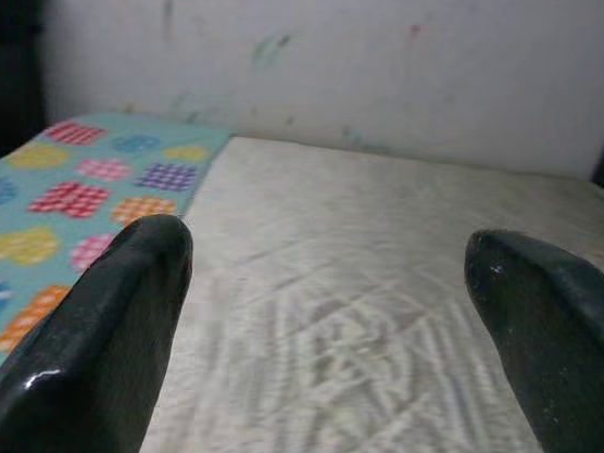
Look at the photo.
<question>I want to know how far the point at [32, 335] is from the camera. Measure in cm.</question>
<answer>~6.2 centimeters.</answer>
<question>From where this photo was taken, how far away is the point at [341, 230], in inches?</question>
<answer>~38.3 inches.</answer>
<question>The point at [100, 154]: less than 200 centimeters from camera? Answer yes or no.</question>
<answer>Yes.</answer>
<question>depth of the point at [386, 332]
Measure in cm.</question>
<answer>~70.8 centimeters.</answer>
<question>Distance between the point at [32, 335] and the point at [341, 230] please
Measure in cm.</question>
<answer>~91.9 centimeters.</answer>
